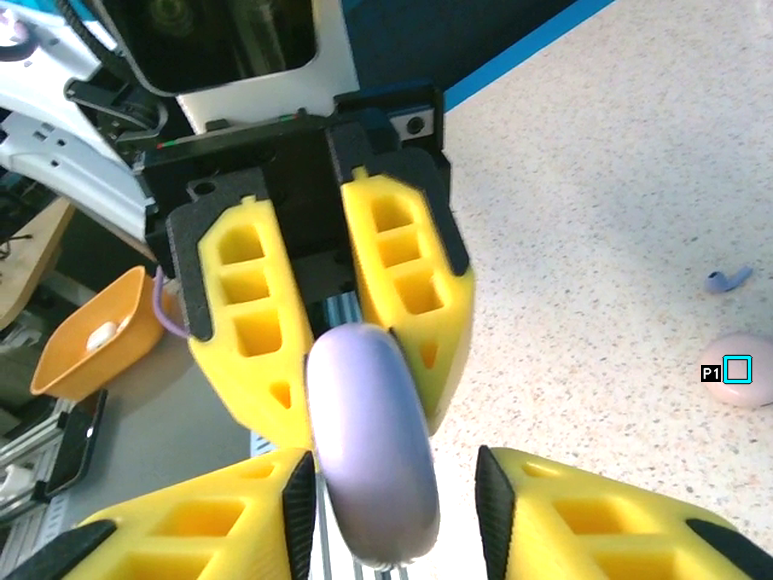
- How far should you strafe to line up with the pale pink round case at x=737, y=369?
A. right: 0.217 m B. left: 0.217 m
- A
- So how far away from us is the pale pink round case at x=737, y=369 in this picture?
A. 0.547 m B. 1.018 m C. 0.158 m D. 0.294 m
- D
